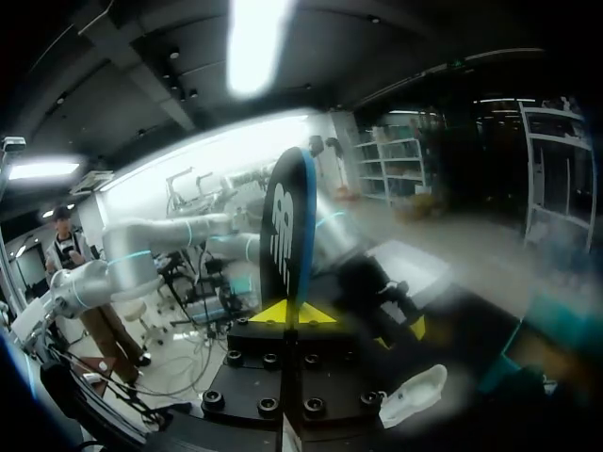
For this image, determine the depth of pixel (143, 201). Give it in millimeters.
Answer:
3687
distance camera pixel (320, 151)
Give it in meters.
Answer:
4.559
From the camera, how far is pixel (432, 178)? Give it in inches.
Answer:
116.2
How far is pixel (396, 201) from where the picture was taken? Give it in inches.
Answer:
124.3
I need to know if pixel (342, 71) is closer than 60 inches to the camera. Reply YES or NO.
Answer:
NO
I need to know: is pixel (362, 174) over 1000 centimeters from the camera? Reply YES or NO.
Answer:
NO
